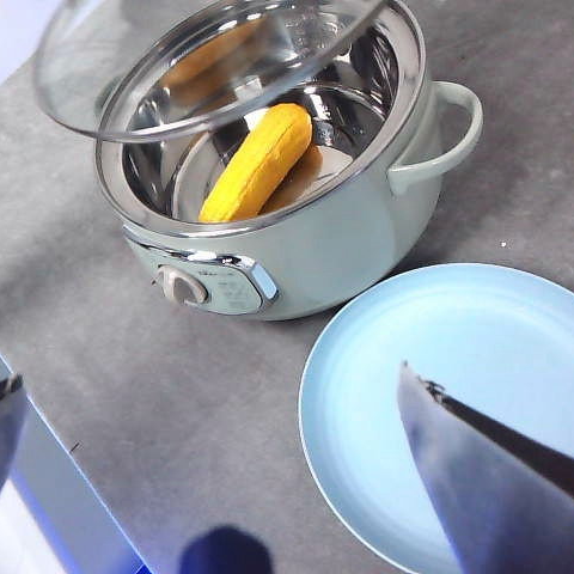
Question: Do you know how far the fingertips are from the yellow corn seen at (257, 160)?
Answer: 30.1 cm

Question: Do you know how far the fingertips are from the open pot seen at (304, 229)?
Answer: 20.2 cm

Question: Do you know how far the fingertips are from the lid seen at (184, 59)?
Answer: 37.3 cm

